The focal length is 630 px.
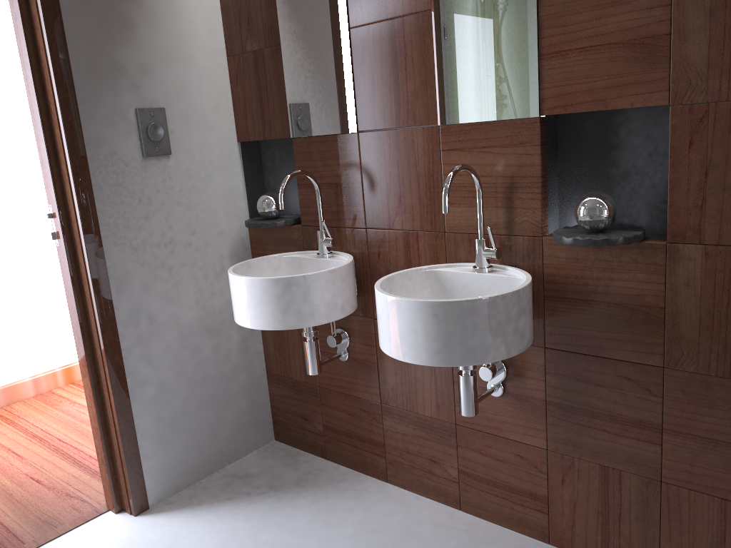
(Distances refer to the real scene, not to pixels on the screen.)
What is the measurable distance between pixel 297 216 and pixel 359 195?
1.28 feet

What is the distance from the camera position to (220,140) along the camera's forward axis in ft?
7.90

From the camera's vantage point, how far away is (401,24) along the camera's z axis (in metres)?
1.86

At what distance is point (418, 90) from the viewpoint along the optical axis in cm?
187

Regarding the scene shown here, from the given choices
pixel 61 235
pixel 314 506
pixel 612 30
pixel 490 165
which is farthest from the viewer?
pixel 314 506

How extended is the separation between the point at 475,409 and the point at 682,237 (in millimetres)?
705

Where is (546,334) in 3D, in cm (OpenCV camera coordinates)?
(51, 17, 178)

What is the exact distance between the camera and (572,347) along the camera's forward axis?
173 centimetres

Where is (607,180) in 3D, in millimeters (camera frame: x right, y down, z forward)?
(644, -250, 1687)

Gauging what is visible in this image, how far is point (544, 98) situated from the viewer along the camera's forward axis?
163cm

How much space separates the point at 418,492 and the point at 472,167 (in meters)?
1.17

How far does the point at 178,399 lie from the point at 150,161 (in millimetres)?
875

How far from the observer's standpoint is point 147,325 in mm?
2239

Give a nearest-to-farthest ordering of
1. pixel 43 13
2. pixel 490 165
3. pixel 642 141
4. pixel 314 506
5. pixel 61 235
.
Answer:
pixel 642 141 < pixel 490 165 < pixel 43 13 < pixel 61 235 < pixel 314 506

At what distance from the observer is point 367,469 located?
2394 millimetres

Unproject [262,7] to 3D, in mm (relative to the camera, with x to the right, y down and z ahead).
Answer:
(-361, -934, 2218)

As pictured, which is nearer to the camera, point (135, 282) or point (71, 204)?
point (71, 204)

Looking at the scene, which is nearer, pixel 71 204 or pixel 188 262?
pixel 71 204

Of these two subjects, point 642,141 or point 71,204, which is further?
point 71,204

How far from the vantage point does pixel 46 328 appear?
11.6 ft

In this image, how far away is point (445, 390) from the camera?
2060mm

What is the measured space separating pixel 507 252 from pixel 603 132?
0.41 meters

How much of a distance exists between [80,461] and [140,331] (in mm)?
875
